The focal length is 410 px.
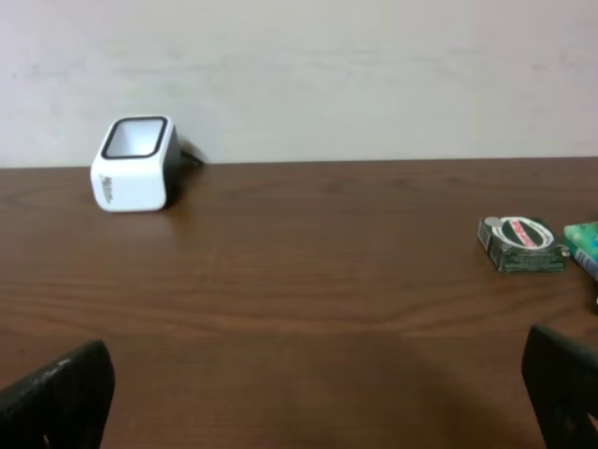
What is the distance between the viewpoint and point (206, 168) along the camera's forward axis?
618 mm

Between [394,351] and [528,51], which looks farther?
[528,51]

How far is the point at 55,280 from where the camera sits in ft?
1.326

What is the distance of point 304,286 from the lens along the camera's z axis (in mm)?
375

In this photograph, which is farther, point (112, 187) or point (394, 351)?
point (112, 187)

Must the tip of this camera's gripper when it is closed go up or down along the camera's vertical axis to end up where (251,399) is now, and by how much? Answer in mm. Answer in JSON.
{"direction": "down", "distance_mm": 85}

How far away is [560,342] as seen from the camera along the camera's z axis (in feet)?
0.272

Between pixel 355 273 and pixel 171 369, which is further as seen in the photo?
pixel 355 273

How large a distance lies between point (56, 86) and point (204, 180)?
0.256 meters

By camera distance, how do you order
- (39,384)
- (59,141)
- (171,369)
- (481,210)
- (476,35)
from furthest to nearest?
(59,141) > (476,35) > (481,210) > (171,369) > (39,384)

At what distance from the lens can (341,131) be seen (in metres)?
0.593

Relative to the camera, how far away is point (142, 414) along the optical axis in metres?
0.272

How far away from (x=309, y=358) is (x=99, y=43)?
0.513 metres

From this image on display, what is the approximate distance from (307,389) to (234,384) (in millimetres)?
52

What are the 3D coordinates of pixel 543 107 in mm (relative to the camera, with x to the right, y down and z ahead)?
(342, -163, 552)

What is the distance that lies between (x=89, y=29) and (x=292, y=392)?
21.29 inches

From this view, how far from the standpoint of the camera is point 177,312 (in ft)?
1.160

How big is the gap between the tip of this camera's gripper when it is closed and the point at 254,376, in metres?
0.214

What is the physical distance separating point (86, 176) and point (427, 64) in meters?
0.522

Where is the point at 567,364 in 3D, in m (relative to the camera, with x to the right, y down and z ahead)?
(0.053, 0.028, 0.079)

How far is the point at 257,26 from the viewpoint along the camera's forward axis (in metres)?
0.529

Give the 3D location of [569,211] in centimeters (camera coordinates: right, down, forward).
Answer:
(31.3, -1.5, 45.7)

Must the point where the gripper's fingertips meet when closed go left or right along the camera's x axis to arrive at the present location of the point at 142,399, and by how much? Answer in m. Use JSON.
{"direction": "left", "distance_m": 0.110}

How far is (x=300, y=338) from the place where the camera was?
32.1 cm

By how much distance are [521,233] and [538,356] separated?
336 millimetres

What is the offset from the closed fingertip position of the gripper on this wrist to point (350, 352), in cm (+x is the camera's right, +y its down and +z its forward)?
(3.7, 6.2, 21.1)

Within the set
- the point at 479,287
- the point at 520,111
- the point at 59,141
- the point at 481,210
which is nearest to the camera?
the point at 479,287
